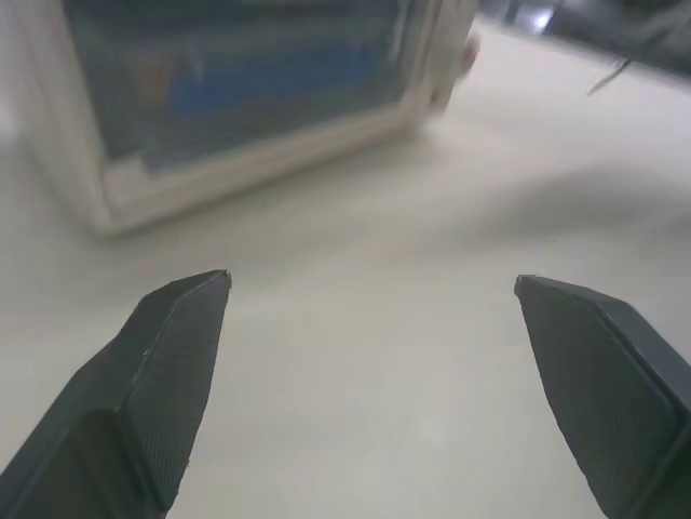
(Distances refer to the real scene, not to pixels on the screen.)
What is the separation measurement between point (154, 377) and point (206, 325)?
0.070ft

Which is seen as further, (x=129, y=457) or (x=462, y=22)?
(x=462, y=22)

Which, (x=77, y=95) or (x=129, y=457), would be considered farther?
(x=77, y=95)

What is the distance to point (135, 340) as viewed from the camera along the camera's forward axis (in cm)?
6.5

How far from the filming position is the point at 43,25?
0.172 m

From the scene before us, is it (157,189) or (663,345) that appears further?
(157,189)

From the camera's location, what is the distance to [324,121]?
30.0 cm

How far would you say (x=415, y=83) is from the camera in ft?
1.077

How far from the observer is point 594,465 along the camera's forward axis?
0.072 metres

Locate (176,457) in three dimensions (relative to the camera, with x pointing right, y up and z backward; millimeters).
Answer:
(-28, -32, -69)

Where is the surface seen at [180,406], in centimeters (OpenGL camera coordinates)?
(-2.8, -2.4, -7.1)

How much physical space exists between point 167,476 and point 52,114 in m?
0.198

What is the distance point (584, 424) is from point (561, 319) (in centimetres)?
1.9

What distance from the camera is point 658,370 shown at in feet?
0.200

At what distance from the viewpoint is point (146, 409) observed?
6.1cm

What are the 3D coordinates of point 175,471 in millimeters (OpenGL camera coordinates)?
(-28, -35, -69)

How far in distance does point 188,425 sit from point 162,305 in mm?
21

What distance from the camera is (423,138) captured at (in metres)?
0.358

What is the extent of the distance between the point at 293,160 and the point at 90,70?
12.7 cm

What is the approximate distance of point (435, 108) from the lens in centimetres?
35.1

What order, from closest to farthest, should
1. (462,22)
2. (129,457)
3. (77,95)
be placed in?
(129,457)
(77,95)
(462,22)

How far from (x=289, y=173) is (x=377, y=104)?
0.282 feet

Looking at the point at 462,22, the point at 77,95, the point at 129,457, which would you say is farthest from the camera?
the point at 462,22
